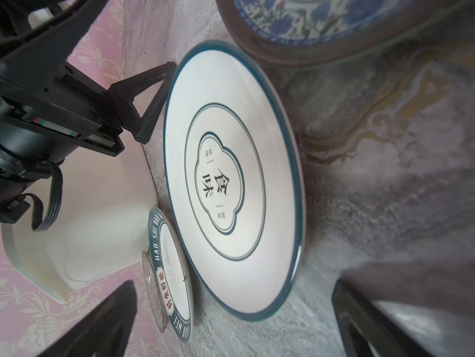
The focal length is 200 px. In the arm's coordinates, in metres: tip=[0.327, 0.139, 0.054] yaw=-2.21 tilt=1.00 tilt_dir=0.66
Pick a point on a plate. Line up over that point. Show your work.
Plate: pixel (234, 182)
Going straight down, the gripper lands at: (274, 268)
Offset right in the picture ≈ -0.049 m
Offset up in the picture ≈ 0.034 m
Picture right, in the arm's axes = (cos(yaw), sin(yaw)) = (cos(-2.21), sin(-2.21)) = (-0.597, -0.803)
Picture up, in the arm's axes = (-sin(yaw), cos(yaw)) = (0.803, -0.597)
Move = offset right · picture right + offset up · picture up = -0.049 · (-0.597, -0.803) + 0.034 · (0.803, -0.597) = (0.057, 0.019) m
Goal = tip + move = (0.327, 0.139) + (0.057, 0.019) = (0.384, 0.158) m
Distance to move = √(0.057² + 0.019²) = 0.060 m
Lined up before the move (within 0.02 m)? 0.060 ≥ 0.02, so no
